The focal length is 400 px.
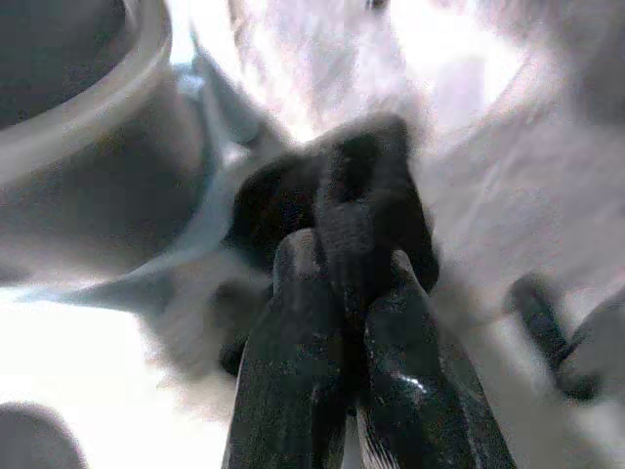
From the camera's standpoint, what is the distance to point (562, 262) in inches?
24.74

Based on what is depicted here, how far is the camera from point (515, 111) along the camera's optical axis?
681 millimetres

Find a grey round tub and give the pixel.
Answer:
(87, 147)

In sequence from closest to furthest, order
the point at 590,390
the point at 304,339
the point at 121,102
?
1. the point at 304,339
2. the point at 121,102
3. the point at 590,390

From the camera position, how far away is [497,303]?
629 millimetres

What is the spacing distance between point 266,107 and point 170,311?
0.408 meters

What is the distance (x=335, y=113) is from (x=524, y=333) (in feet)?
1.599

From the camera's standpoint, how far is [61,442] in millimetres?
663

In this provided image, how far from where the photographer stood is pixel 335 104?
2.375 feet

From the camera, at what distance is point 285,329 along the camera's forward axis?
6.3 centimetres

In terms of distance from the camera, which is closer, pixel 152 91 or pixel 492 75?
pixel 152 91

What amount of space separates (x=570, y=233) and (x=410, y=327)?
2.288 feet

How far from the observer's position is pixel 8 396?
70.7 centimetres

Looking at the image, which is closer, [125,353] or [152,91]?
[152,91]

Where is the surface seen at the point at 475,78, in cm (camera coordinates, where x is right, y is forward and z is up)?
(28.5, 70.1, 27.5)

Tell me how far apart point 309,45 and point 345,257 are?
2.538ft

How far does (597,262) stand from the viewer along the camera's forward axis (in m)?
0.623

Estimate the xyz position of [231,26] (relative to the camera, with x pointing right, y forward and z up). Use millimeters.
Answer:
(-167, 786, 412)
